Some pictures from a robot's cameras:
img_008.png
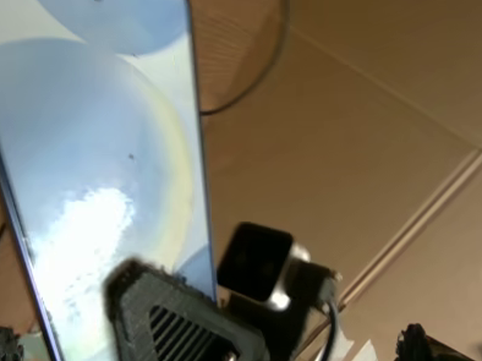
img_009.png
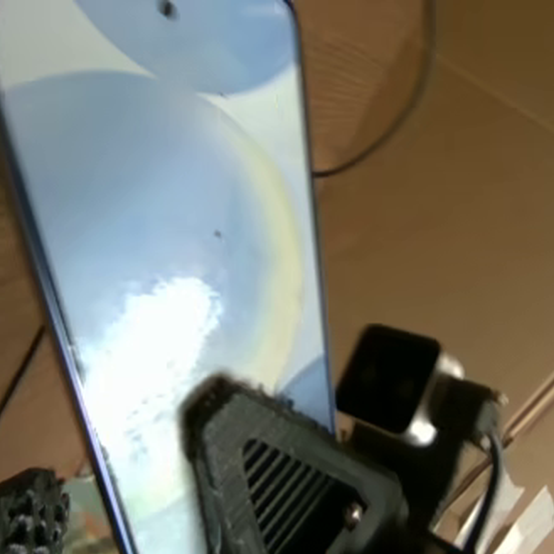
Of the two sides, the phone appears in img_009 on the left.
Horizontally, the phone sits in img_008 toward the left.
